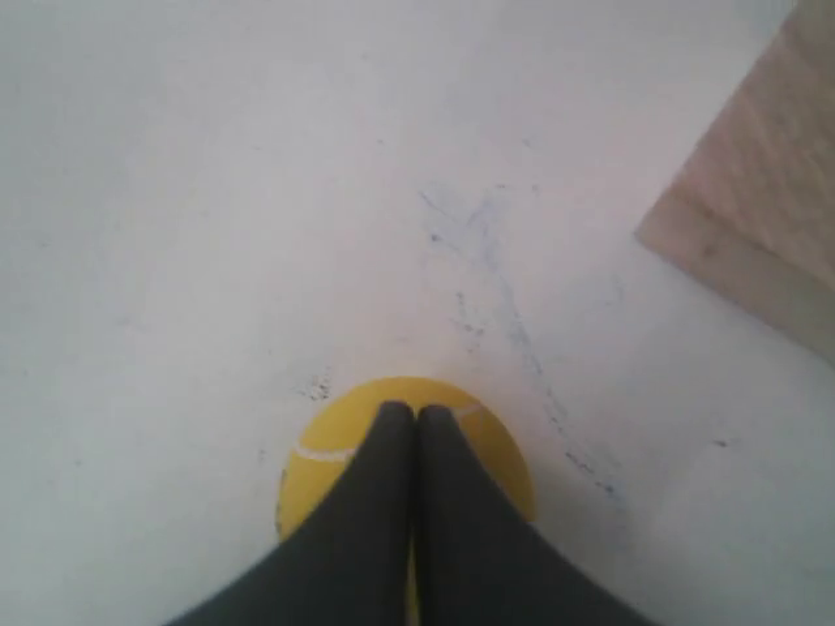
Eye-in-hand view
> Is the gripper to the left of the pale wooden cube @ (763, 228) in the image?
Yes
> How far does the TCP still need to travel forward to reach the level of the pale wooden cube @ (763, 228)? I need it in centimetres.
0.9 cm
